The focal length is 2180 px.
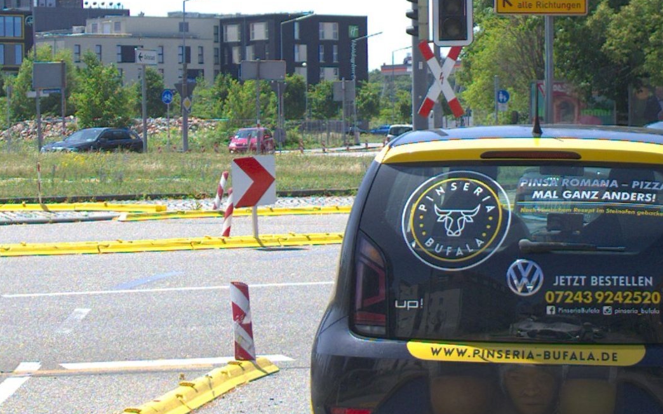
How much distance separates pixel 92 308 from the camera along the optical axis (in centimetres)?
1642

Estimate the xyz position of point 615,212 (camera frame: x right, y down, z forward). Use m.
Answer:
(0.98, 0.02, 7.58)

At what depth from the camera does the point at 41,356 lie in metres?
13.6

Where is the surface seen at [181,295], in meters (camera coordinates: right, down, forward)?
(-1.21, 0.70, 17.48)

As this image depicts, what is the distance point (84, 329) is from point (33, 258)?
585cm

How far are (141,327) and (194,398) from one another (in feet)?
12.9

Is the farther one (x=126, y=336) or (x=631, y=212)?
(x=126, y=336)

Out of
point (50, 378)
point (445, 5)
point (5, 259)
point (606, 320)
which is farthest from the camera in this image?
point (445, 5)

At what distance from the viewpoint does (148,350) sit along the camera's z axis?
1395 centimetres

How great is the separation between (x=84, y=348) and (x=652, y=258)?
696 cm

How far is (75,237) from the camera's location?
77.8 feet

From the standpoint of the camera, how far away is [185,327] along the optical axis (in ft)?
49.9

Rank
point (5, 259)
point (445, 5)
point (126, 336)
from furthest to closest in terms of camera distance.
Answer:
point (445, 5) > point (5, 259) > point (126, 336)

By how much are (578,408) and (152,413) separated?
3541 millimetres

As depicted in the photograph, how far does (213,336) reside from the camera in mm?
14606

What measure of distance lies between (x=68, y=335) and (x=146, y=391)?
2811mm

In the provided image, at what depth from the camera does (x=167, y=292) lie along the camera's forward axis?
693 inches

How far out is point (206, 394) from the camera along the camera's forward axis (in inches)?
449

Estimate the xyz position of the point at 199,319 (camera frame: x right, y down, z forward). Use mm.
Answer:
(-952, 801, 15629)

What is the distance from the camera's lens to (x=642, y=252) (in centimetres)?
816

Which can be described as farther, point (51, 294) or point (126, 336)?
point (51, 294)

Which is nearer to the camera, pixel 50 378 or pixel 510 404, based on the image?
pixel 510 404

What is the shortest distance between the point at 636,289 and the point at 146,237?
54.3 feet
